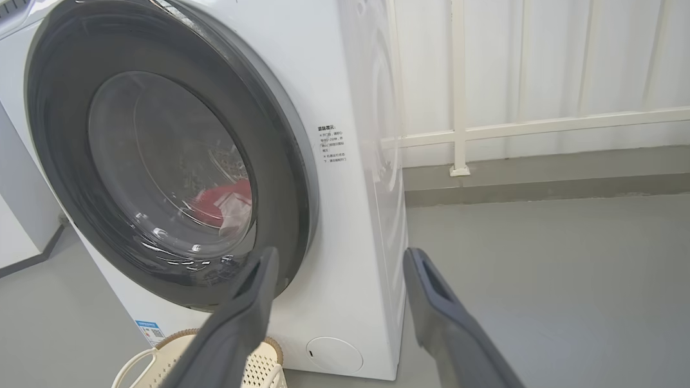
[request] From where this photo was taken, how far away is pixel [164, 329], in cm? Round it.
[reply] ~61 cm
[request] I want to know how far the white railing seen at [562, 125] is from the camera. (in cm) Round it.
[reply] ~100 cm
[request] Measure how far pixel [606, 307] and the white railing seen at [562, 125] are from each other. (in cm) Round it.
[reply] ~61 cm
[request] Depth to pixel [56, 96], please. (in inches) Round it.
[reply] ~15 in
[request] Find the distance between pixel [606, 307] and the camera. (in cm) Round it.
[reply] ~62 cm
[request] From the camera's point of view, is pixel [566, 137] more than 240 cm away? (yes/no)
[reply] no
